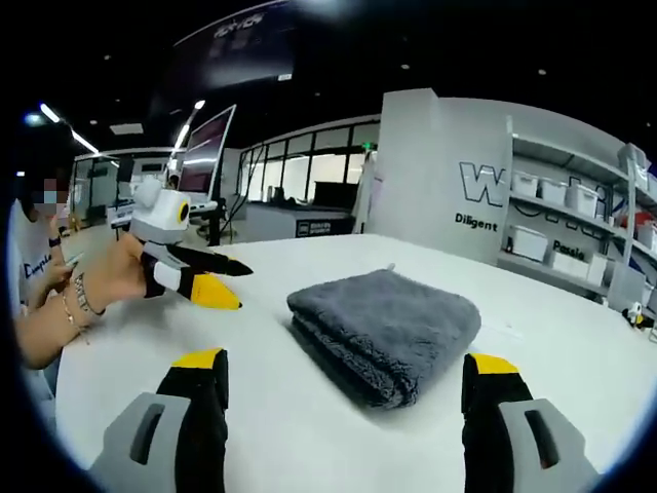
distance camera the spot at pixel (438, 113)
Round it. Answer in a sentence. The range from the camera to the spot at pixel (438, 113) is 7 feet.
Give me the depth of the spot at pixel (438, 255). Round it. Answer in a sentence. The distance between the lens and the spot at pixel (438, 255) is 3 feet.
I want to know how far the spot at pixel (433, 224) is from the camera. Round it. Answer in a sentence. Measured from the camera, the spot at pixel (433, 224) is 8 feet away.
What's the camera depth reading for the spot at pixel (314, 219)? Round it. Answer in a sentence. From where the picture was taken, the spot at pixel (314, 219) is about 8 feet away.
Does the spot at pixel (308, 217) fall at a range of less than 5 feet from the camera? no
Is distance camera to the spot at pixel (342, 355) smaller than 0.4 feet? no
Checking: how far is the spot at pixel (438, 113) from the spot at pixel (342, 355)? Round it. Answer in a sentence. A string stretched from the spot at pixel (438, 113) to the spot at pixel (342, 355) would measure 10 feet.
